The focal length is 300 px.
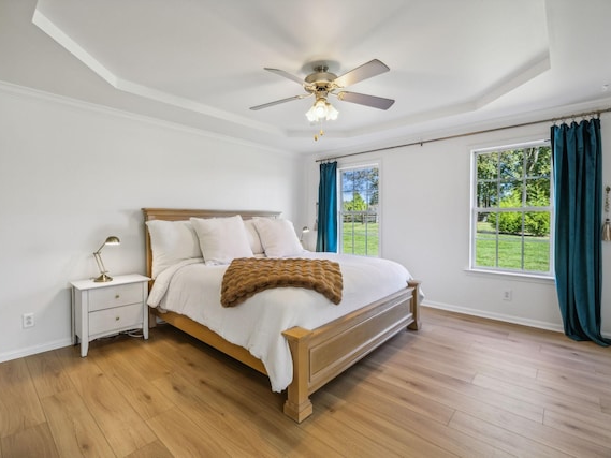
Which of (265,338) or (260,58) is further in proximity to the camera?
(260,58)

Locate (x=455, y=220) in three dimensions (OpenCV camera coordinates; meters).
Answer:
(1.89, -0.11, 3.84)

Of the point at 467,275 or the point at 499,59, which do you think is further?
the point at 467,275

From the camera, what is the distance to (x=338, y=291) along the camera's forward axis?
212 cm

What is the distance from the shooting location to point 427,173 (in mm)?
4035

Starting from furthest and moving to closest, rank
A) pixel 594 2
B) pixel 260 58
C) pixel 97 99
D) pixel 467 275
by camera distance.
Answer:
pixel 467 275, pixel 97 99, pixel 260 58, pixel 594 2

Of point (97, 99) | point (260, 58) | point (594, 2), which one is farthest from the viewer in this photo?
point (97, 99)

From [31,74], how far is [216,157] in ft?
6.48

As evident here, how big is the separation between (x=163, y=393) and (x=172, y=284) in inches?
39.5

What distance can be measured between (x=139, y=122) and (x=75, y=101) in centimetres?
58

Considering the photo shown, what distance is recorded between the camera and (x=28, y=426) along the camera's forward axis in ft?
5.41

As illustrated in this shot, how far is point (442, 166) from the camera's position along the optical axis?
3.91m

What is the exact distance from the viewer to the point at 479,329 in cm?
323

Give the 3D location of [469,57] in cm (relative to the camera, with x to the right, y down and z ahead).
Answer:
(124, -130, 232)

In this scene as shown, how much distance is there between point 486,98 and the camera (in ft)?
9.95

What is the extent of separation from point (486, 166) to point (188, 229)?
3600mm

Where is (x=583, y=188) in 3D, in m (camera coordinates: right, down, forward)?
(2.69, -0.40, 3.01)

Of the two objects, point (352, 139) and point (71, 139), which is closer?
point (71, 139)

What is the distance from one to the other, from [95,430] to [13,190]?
2079mm

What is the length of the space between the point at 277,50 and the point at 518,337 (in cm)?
342

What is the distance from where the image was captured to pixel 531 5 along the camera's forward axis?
5.76 feet

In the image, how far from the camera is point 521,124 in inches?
133

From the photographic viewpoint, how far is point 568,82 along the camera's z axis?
2.59 m
